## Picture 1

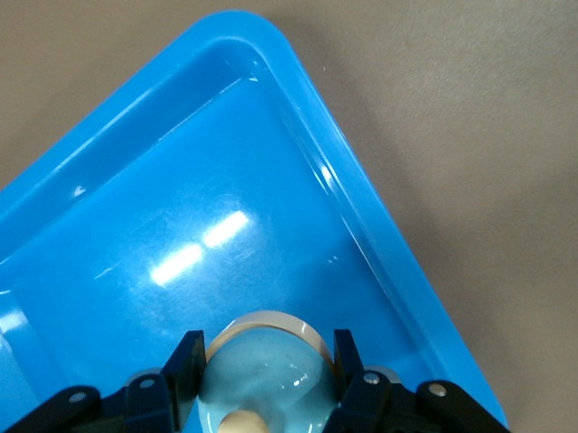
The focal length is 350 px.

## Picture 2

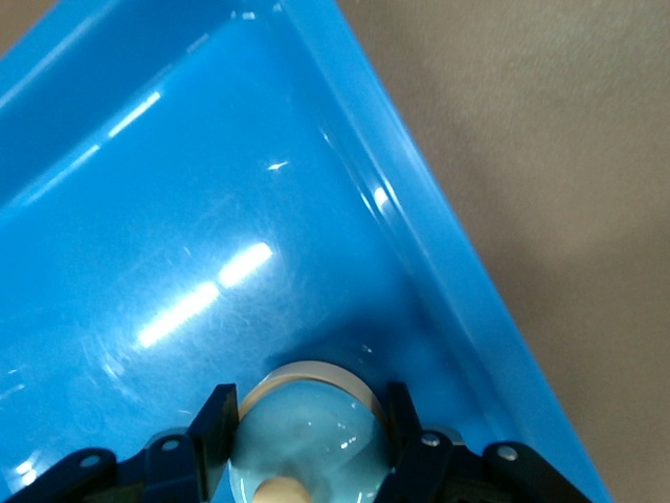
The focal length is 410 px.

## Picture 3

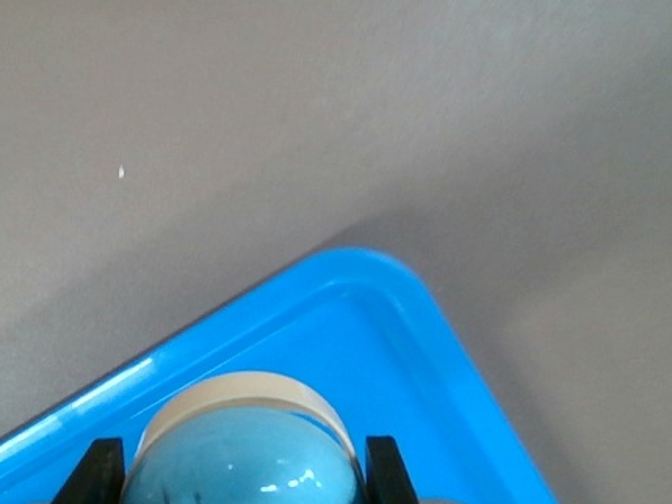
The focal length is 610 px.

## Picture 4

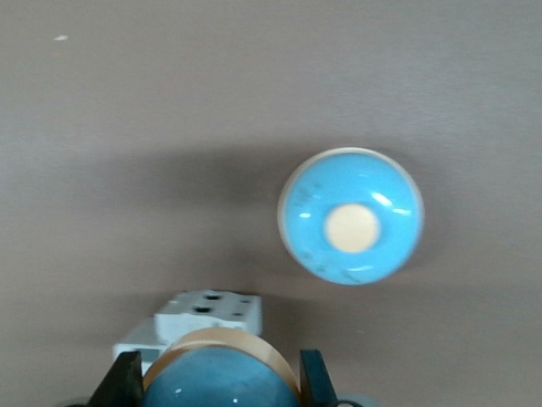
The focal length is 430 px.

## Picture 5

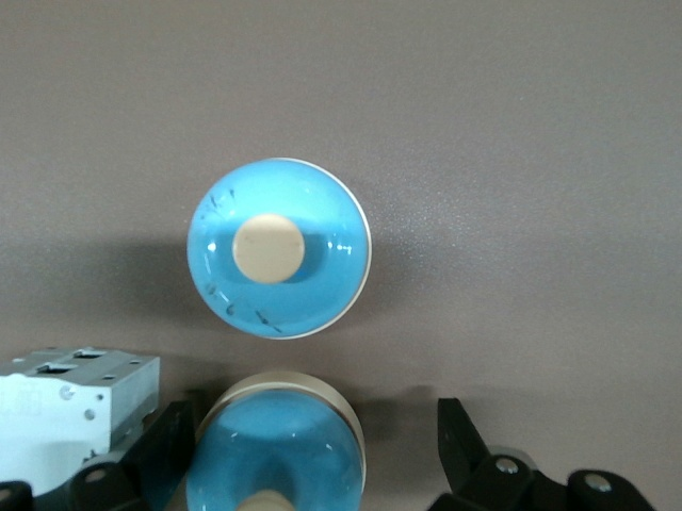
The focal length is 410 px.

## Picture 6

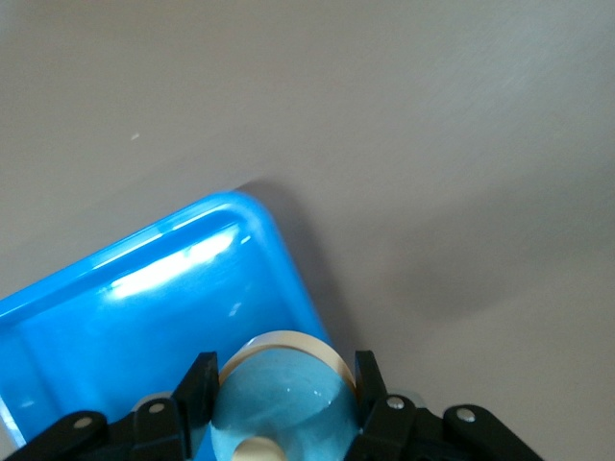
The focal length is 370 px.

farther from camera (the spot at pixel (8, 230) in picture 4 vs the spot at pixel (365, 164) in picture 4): The spot at pixel (8, 230) in picture 4
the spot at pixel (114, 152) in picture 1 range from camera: 20.5 centimeters
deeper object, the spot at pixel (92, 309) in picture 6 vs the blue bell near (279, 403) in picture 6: The spot at pixel (92, 309) in picture 6
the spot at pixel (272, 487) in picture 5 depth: 12.3 centimeters
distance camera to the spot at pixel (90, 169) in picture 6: 31.6 centimeters
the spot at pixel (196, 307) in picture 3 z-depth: 27.8 centimeters
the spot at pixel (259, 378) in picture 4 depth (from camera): 12.9 centimeters
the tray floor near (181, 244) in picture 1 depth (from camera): 21.8 centimeters
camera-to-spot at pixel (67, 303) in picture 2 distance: 18.6 centimeters
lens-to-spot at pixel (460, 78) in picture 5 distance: 15.5 centimeters
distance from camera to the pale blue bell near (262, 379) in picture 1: 12.1 centimeters
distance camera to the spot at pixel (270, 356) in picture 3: 27.8 centimeters
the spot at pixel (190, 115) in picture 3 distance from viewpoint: 26.7 centimeters
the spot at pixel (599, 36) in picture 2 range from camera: 12.7 centimeters
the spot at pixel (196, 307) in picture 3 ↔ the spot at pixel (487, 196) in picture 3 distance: 14.1 centimeters
